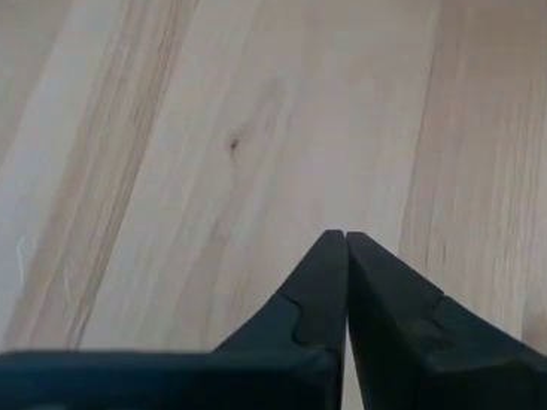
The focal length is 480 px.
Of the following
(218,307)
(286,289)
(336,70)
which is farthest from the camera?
(336,70)

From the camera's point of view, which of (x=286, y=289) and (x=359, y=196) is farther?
(x=359, y=196)

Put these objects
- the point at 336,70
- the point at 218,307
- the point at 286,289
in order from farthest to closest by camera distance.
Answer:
the point at 336,70 → the point at 218,307 → the point at 286,289

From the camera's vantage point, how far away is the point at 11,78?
6.92 inches

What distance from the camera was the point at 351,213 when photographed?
16.6 cm

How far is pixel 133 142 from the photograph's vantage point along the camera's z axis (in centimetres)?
17.1

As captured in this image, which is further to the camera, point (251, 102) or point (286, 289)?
point (251, 102)

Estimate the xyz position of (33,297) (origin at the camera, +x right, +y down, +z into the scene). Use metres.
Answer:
(-0.076, 0.029, 0.157)

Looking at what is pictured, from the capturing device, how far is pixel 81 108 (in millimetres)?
173

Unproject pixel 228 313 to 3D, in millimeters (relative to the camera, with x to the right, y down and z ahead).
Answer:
(-14, 35, 157)

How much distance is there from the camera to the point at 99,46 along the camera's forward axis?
0.179m

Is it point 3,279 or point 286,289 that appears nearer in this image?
point 286,289

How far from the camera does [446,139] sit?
0.173 m

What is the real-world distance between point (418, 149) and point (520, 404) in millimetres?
145

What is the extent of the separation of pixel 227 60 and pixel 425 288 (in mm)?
130

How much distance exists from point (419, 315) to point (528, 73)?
0.504 feet

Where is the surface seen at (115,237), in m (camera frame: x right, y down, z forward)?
(-0.052, 0.011, 0.163)

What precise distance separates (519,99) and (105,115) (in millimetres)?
154

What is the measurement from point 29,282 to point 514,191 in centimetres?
16.8

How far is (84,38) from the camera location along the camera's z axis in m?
0.180

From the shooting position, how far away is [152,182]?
16.7cm

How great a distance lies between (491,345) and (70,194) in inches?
5.70

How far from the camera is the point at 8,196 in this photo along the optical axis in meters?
0.165
